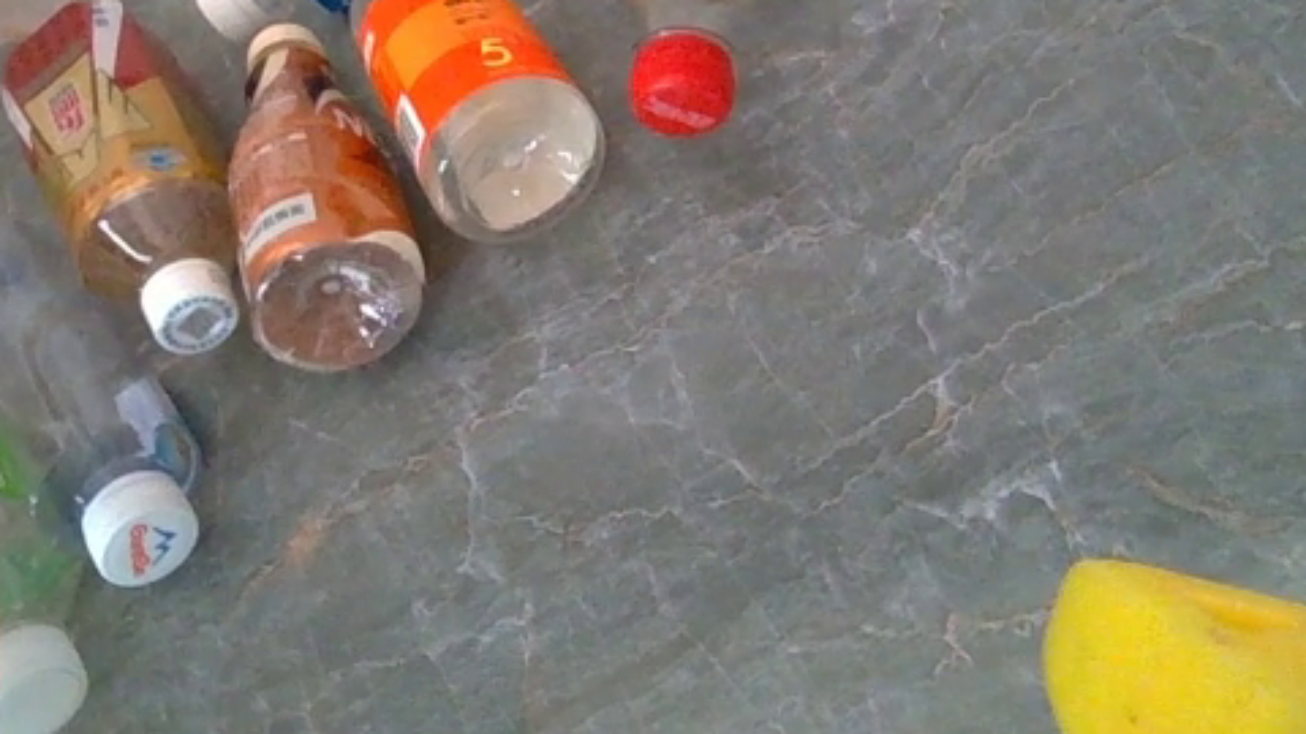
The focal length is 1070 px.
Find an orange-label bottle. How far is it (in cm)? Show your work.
Position in the image: (444, 36)
Opposite edges: (376, 88), (519, 11)
Apparent size = √((519 - 376)² + (88 - 11)²) = 162 px
Physical size ≈ 5.3 cm
Distance from the camera = focal length × physical size / apparent size = 1070 × 5.3 / 162 = 35.0 cm
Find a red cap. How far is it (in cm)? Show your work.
Position in the image: (681, 77)
Opposite edges: (632, 82), (735, 82)
Apparent size = 735 - 632 = 103 px
Physical size ≈ 3.0 cm
Distance from the camera = focal length × physical size / apparent size = 1070 × 3.0 / 103 = 31.2 cm
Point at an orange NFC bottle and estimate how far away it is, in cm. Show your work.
Position in the image: (493, 123)
Opposite edges: (385, 105), (533, 30)
Apparent size = √((533 - 385)² + (105 - 30)²) = 166 px
Physical size ≈ 5.3 cm
Distance from the camera = focal length × physical size / apparent size = 1070 × 5.3 / 166 = 34.2 cm
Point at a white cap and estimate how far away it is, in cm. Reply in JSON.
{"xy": [42, 675], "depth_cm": 31.5}
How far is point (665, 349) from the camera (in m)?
0.308
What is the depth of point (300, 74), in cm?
39.5
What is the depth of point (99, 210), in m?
0.371
